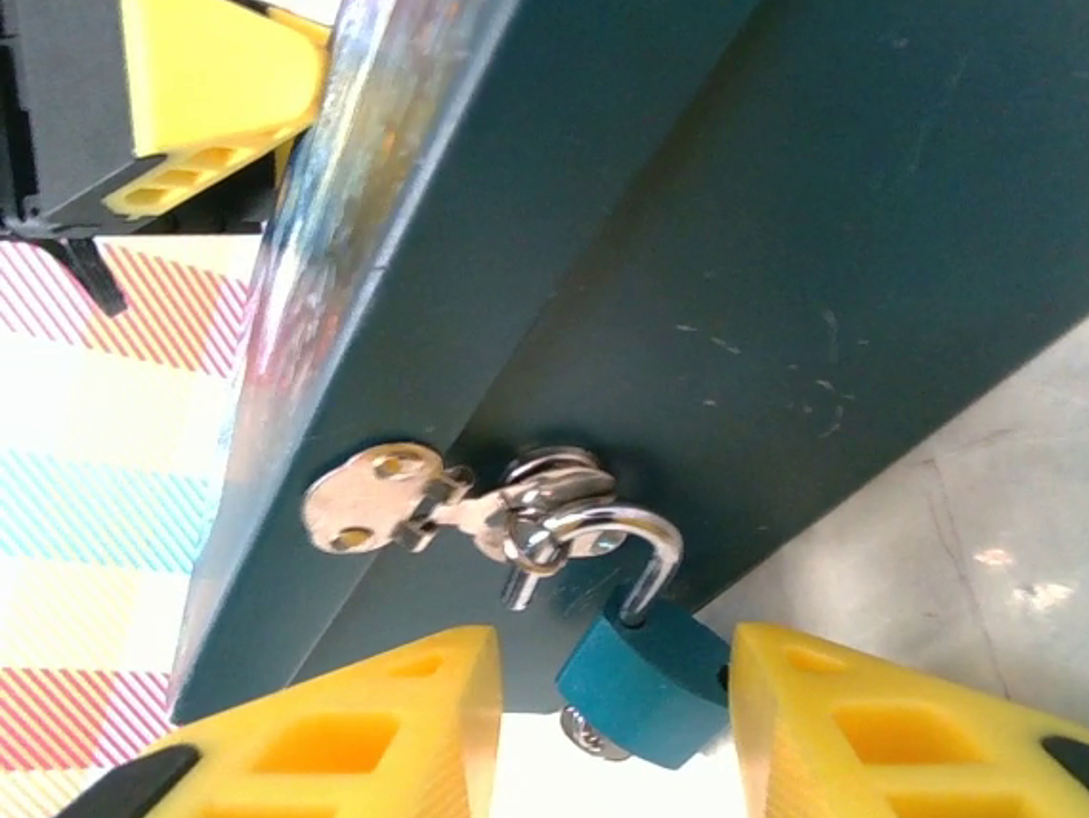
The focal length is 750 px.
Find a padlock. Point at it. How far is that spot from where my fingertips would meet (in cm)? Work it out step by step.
Where the fingertips would meet: pixel (614, 662), depth ≈ 9.3 cm
Padlock: pixel (646, 683), depth ≈ 10.2 cm
Ahead = object depth - fingertip depth = 10.2 - 9.3 = 0.9 cm
Right of the fingertips ≈ 0.5 cm
Down from the fingertips ≈ 0.6 cm
Total distance = √(ahead² + right² + down²) = √(0.9² + 0.5² + 0.6²) = 1.2 cm
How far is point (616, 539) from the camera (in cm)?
9.8
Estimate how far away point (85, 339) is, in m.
0.60
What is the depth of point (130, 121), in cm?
15.0
